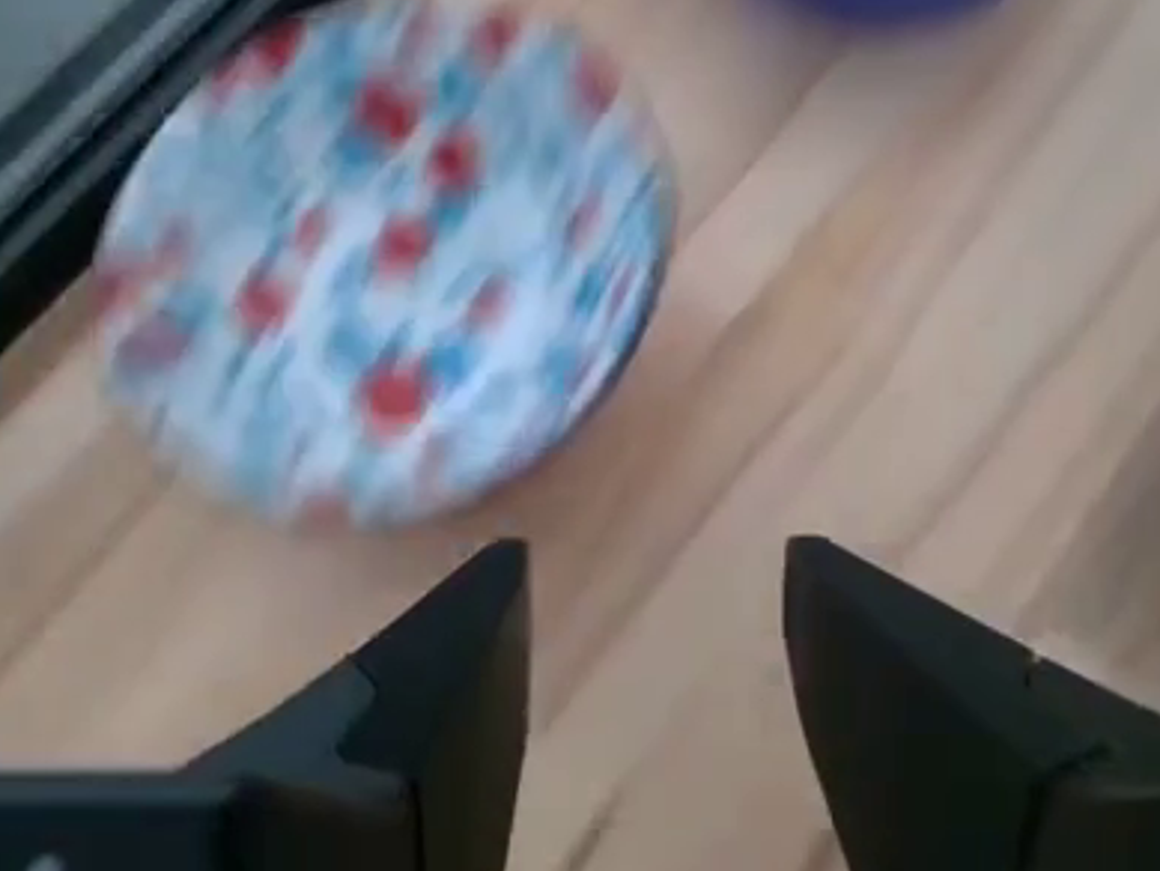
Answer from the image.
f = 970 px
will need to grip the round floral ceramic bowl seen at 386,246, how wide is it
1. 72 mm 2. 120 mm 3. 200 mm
2

